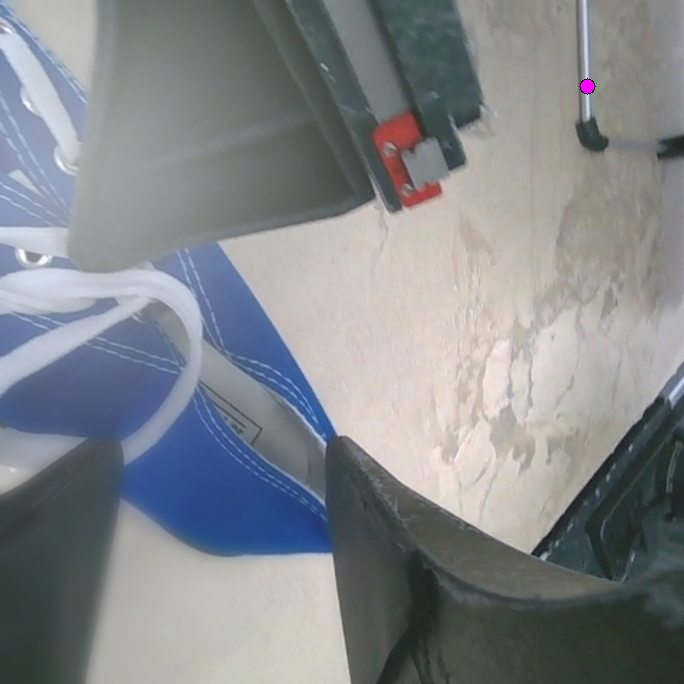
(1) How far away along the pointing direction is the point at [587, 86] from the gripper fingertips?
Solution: 27.6 cm.
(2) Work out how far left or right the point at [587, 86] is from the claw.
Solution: Right 20.7 cm.
